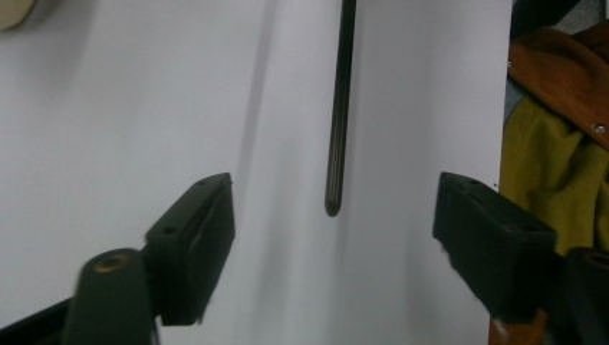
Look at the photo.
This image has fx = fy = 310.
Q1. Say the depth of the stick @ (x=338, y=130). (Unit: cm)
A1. Around 17.6 centimetres.

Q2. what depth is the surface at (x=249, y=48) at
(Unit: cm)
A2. Roughly 18.1 centimetres.

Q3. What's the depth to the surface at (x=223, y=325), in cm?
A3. About 15.3 centimetres from the camera.

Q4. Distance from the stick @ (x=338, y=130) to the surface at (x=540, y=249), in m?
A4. Approximately 0.121 metres.

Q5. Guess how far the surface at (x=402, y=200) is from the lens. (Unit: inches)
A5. Maybe 6.8 inches.

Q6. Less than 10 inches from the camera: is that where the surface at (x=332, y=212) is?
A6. yes

